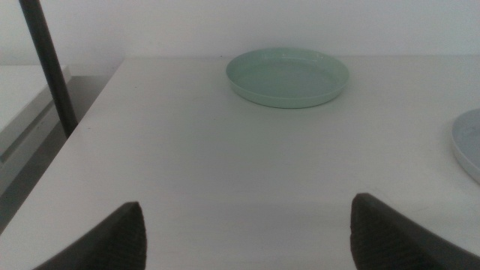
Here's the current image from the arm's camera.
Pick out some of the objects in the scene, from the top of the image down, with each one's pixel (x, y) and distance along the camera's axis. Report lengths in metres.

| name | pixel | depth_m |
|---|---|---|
| black pole | [34, 16] | 0.362 |
| green plate | [274, 77] | 0.547 |

